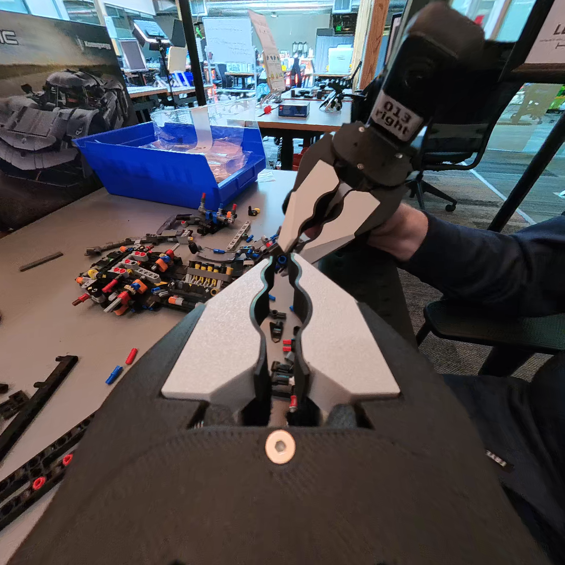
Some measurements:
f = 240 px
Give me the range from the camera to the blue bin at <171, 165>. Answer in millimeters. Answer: 394 mm
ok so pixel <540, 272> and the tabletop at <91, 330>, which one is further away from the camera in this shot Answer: Pixel <540, 272>
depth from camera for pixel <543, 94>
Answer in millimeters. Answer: 2904 mm
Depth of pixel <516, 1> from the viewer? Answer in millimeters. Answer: 2550 mm
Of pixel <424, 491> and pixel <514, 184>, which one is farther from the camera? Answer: Pixel <514, 184>
